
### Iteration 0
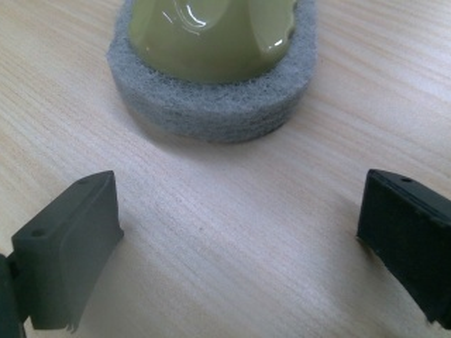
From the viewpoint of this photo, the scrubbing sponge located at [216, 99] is 10 cm away.
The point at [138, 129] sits 12 cm from the camera.

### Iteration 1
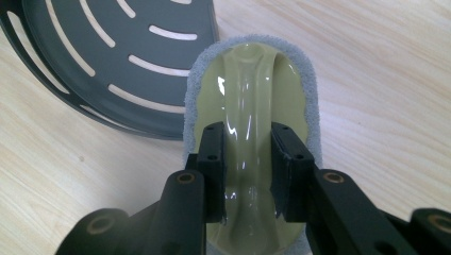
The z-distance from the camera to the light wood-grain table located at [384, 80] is 23 cm.
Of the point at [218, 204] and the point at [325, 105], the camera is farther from the point at [325, 105].
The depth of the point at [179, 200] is 6 cm.
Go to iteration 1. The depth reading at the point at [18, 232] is 27 cm.
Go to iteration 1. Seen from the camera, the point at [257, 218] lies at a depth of 10 cm.
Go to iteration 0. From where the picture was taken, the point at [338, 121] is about 13 cm away.
